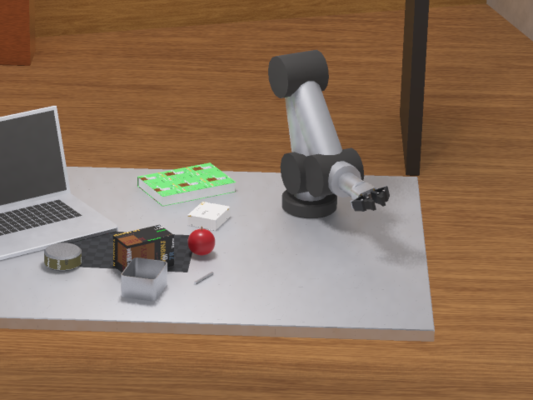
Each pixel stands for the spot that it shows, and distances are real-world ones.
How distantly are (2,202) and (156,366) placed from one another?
0.931 meters

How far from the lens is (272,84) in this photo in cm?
511.9

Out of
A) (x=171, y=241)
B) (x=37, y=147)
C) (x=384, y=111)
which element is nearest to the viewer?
(x=171, y=241)

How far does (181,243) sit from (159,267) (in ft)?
0.697

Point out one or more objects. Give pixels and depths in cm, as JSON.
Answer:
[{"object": "box", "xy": [143, 246], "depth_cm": 479.4}, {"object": "book", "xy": [186, 184], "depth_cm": 522.7}]

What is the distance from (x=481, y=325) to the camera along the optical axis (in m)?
6.118

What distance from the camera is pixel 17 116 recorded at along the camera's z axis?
16.759 feet

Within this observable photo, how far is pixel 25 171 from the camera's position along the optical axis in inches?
201.84

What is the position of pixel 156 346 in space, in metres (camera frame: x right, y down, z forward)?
(-0.308, 0.408, 5.954)

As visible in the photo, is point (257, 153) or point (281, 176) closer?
point (281, 176)

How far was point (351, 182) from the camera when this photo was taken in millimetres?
4950

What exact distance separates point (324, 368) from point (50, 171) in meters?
1.106

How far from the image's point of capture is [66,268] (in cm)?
481.4

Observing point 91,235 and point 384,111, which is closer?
point 91,235

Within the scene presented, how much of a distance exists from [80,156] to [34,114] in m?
2.083

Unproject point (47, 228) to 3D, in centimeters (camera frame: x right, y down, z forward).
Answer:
(-51.2, 6.7, 500.1)

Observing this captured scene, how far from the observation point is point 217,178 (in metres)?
5.265

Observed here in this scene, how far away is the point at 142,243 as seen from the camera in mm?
4790
